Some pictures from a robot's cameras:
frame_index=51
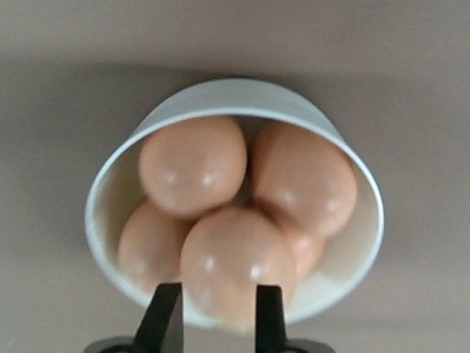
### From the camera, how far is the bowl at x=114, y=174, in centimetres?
Approx. 21.9 centimetres

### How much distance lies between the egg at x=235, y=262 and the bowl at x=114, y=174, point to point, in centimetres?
Approx. 6.0 centimetres

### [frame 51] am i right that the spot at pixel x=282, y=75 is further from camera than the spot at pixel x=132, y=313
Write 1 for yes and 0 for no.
0

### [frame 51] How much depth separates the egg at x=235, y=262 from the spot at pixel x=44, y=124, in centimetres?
Approx. 4.4 centimetres

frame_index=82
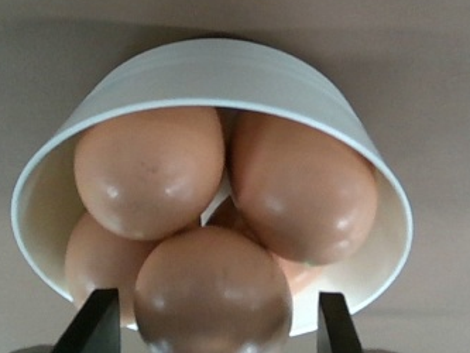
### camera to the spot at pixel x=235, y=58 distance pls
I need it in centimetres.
Approx. 14.6 centimetres

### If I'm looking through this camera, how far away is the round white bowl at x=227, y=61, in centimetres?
Approx. 14.4 centimetres

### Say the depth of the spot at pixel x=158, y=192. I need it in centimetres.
Approx. 13.8 centimetres

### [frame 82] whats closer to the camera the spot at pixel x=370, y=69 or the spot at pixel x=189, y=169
The spot at pixel x=189, y=169

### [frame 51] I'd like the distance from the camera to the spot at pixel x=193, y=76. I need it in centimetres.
Approx. 22.7 centimetres

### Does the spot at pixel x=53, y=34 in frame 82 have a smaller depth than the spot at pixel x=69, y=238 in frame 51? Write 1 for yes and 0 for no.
1

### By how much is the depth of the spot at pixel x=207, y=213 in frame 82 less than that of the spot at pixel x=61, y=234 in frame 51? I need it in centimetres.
10.7 centimetres

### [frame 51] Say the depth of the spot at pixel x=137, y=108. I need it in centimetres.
Approx. 23.7 centimetres

